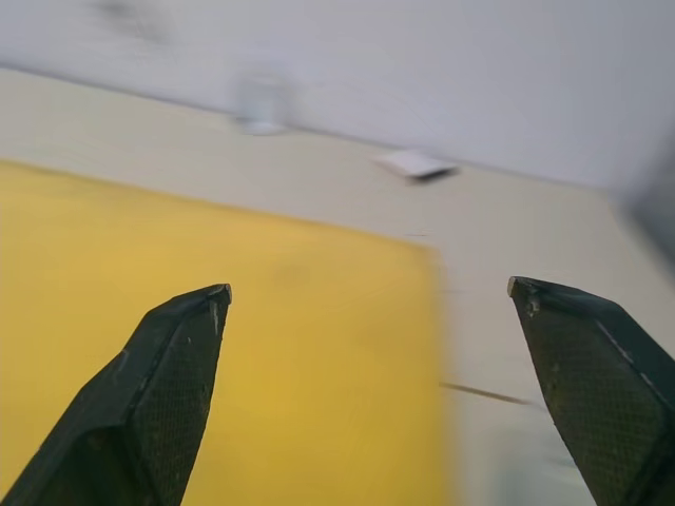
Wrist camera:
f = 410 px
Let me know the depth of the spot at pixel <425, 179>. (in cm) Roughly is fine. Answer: 48 cm
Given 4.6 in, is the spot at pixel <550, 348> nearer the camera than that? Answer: Yes
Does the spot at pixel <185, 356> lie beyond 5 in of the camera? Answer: No
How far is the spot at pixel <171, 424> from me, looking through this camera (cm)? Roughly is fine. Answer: 7 cm
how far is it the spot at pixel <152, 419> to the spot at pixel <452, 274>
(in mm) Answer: 296 mm
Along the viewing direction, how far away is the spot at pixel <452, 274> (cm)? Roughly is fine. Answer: 33 cm
